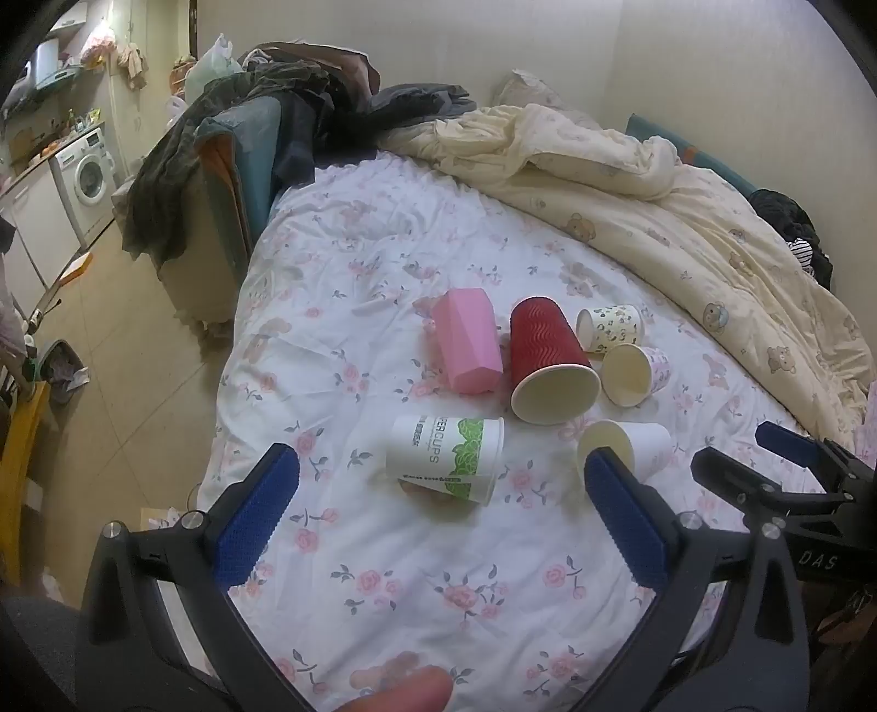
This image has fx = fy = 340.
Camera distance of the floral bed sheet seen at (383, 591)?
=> 0.194 m
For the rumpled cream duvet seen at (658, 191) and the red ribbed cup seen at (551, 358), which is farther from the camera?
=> the rumpled cream duvet
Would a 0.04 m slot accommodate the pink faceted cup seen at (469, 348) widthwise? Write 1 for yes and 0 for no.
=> 0
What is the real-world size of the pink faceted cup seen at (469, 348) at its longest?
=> 0.111 m
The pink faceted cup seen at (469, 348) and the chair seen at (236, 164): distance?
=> 0.418 m
